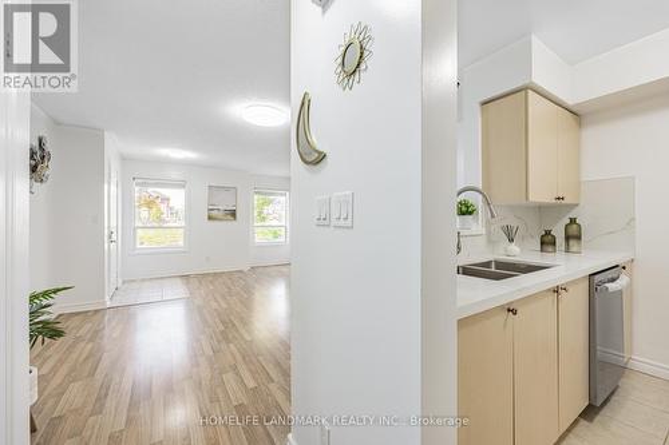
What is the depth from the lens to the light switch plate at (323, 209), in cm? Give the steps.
Edge pixels: (322, 196), (322, 226)
Actual size across the view: about 11.8 cm
Apparent size = 226 - 196 = 30 px
Focal length: about 270 px
Depth = focal length * actual size / apparent size = 270 * 11.8 / 30 = 106.2 cm
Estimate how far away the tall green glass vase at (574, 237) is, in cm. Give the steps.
Edge pixels: (573, 216), (573, 253)
Actual size across the view: about 30.5 cm
Apparent size = 253 - 216 = 37 px
Depth = focal length * actual size / apparent size = 270 * 30.5 / 37 = 222.6 cm
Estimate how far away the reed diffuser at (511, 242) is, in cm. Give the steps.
Edge pixels: (509, 224), (511, 256)
Actual size across the view: about 26.4 cm
Apparent size = sqrt((511 - 509)^2 + (256 - 224)^2) = 32 px
Depth = focal length * actual size / apparent size = 270 * 26.4 / 32 = 222.8 cm
